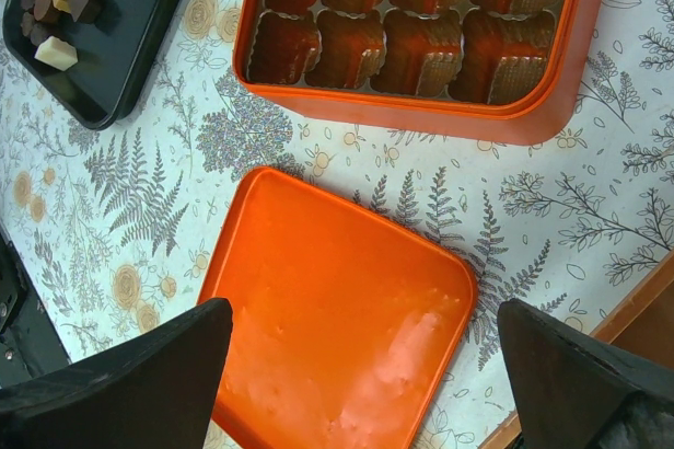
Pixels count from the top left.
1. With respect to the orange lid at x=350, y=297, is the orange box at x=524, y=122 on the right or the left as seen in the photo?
right
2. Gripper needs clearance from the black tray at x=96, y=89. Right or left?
right
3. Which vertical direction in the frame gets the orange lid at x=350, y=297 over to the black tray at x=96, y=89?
up
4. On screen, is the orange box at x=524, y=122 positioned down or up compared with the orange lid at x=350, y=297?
up
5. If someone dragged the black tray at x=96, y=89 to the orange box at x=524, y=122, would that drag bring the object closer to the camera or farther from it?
closer
